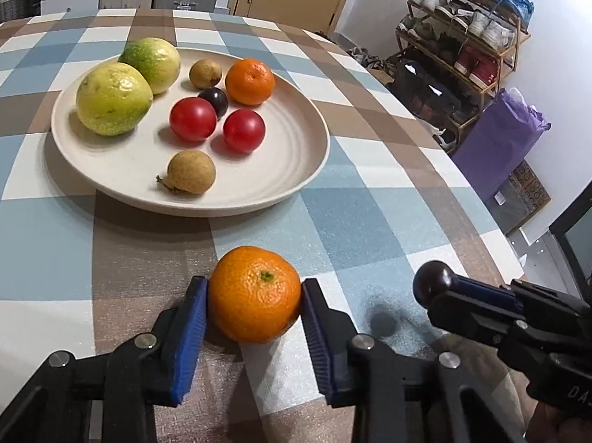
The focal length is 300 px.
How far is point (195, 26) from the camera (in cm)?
37.9
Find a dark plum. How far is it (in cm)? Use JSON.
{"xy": [214, 99], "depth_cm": 20.2}
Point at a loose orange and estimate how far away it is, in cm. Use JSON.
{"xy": [254, 293], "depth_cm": 10.6}
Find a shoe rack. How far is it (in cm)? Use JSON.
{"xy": [464, 27], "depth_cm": 90.5}
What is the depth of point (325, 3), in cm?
193.2
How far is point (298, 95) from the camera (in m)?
0.240
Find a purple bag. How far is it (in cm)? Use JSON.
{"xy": [497, 137], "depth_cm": 92.3}
